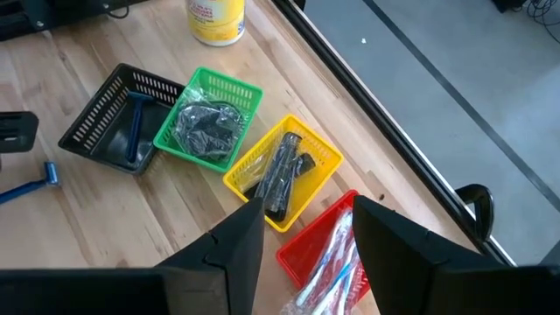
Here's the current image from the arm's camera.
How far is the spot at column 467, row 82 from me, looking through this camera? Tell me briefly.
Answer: Measured from the camera, the spot at column 467, row 82 is 72.2 inches away.
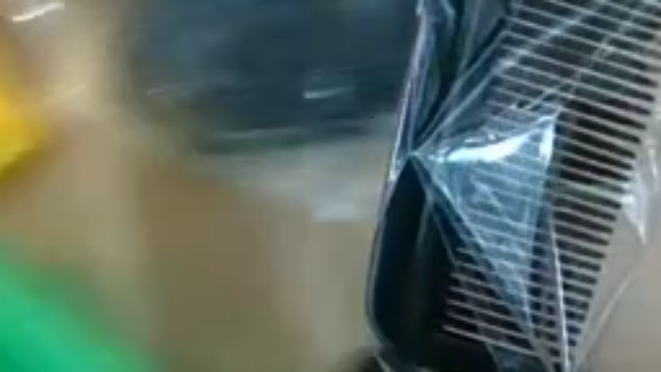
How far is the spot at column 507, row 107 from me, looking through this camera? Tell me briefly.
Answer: Measured from the camera, the spot at column 507, row 107 is 4.1 inches away.
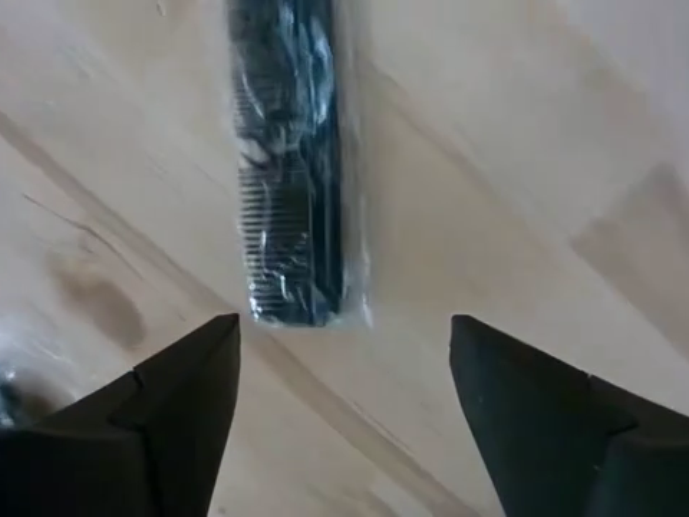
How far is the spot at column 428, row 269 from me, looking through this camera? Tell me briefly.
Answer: Measured from the camera, the spot at column 428, row 269 is 5.8 inches away.
